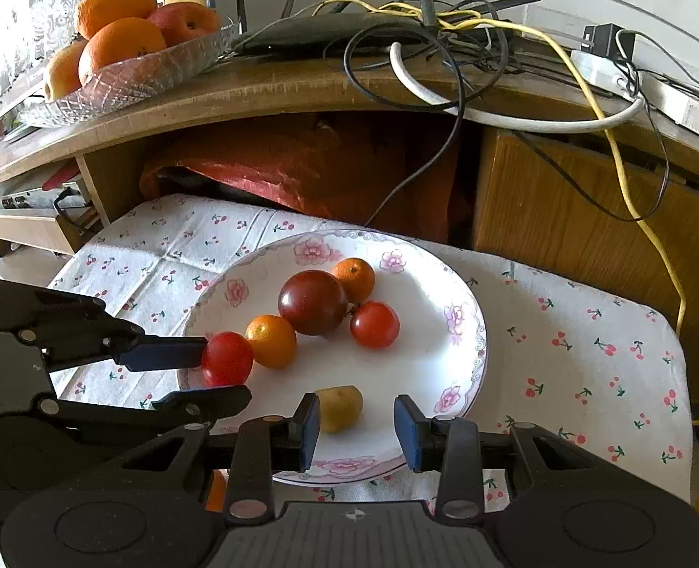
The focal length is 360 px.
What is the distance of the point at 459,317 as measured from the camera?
0.21 m

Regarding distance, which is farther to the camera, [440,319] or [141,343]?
[440,319]

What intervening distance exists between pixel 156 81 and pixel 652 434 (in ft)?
1.48

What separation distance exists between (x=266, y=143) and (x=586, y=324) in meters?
0.34

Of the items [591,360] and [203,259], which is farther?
[203,259]

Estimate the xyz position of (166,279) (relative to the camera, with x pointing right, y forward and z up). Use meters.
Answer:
(-0.160, 0.290, 0.007)

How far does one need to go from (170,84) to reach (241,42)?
109 mm

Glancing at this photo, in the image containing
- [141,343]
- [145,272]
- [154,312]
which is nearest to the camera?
[141,343]

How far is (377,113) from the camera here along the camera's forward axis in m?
0.38

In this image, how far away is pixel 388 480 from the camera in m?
0.17

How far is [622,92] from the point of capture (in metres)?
0.24

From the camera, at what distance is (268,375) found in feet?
0.70

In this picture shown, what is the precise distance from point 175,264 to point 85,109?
174 millimetres

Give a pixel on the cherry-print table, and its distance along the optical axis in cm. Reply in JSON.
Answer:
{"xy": [576, 337], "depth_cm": 21.4}

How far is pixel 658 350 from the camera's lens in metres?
0.19

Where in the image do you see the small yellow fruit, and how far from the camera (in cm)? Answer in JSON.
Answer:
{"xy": [339, 406], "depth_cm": 17.2}

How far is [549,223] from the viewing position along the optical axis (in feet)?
0.77

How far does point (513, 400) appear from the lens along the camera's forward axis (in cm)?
19.4

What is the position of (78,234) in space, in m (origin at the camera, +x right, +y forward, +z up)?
(-0.314, 0.332, 0.065)
